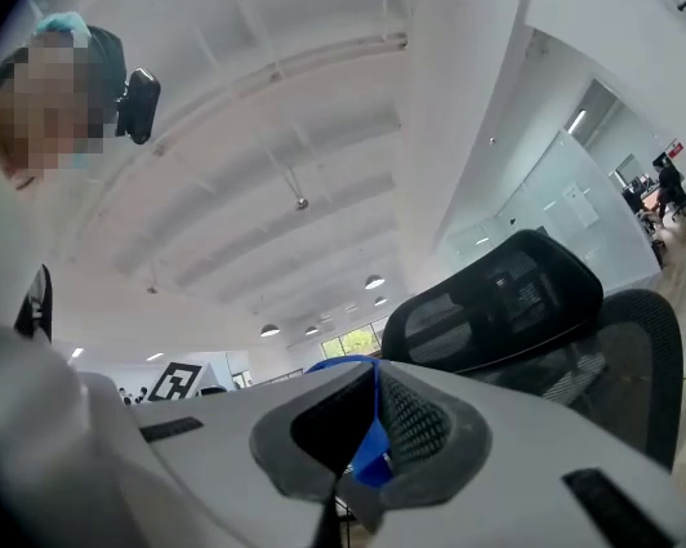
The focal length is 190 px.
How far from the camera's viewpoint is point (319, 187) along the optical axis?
3.193 metres

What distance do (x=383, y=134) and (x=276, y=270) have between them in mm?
3809

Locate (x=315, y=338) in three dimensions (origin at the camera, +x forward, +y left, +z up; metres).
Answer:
(7.268, 1.078, -2.425)

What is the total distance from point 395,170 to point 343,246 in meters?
2.257

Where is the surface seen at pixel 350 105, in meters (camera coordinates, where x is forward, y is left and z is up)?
(2.051, -0.010, 2.182)

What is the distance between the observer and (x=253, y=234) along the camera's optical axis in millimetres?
3689

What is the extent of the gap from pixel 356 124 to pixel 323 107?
0.554 m

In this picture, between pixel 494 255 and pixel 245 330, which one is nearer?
pixel 494 255

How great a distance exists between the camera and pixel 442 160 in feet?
6.014

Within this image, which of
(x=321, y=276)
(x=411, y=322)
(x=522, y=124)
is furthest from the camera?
(x=321, y=276)

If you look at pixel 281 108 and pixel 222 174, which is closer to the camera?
pixel 281 108

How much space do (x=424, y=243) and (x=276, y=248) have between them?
3.122m

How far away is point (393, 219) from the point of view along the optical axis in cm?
455.8

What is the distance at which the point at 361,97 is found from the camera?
197.3 centimetres

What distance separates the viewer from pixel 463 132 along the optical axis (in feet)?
4.242

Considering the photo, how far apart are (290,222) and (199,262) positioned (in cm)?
217.2

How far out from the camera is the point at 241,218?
3267mm

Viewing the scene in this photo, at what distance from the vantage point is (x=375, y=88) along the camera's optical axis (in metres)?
1.874

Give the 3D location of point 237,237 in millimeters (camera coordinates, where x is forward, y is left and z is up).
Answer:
(3649, 2063, 682)

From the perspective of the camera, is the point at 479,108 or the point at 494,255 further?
the point at 479,108

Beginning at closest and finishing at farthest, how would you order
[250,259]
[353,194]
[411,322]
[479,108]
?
[411,322]
[479,108]
[353,194]
[250,259]

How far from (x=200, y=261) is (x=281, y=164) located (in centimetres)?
272.8

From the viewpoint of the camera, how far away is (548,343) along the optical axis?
0.167 metres
